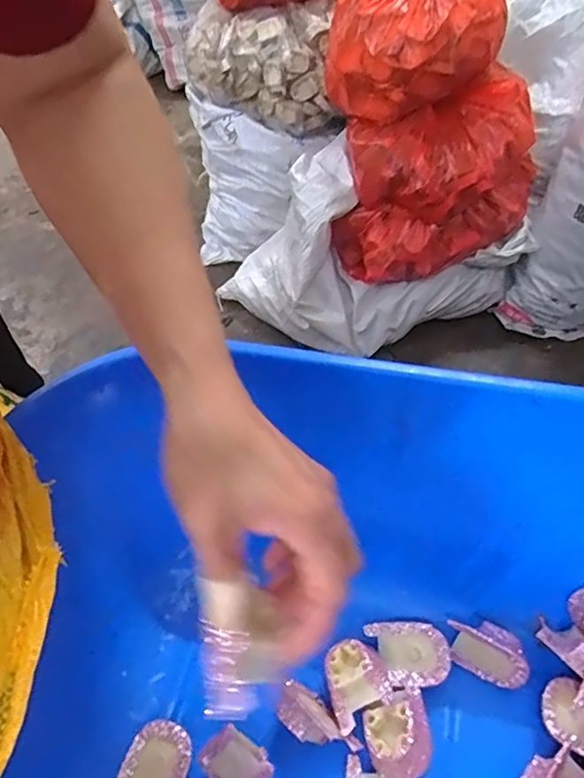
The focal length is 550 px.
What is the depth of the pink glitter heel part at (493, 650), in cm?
36.9
